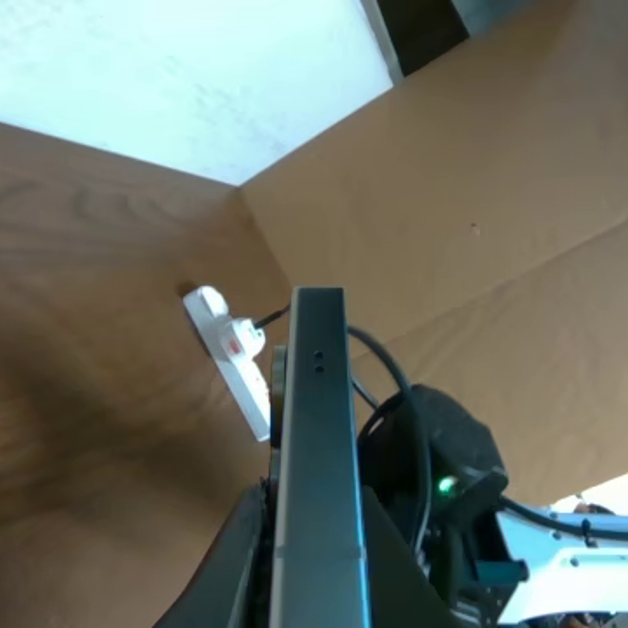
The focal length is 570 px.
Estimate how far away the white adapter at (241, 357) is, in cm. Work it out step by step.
True size ≈ 6.0 cm
Opposite edges: (220, 370), (261, 347)
Size in pixels = sqrt((261 - 220)^2 + (370 - 347)^2) = 47 px
Distance from the camera = focal length * true size / size in pixels = 570 * 6.0 / 47 = 72.8 cm
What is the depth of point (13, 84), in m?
0.519
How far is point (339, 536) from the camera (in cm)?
6.7
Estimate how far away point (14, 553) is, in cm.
35.5
